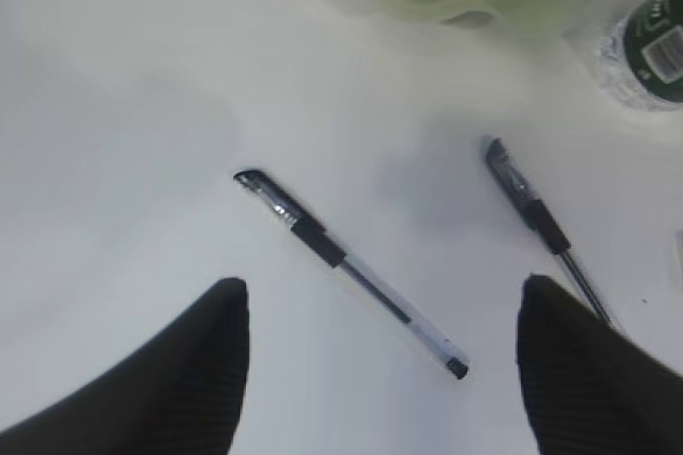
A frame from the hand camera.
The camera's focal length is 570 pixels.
For the fingertips to be even with the pen near 307,227, the arm must advance 15.5 centimetres.
The sideways correction needed to align the end effector with the pen near 307,227 is 3.7 centimetres to the left.
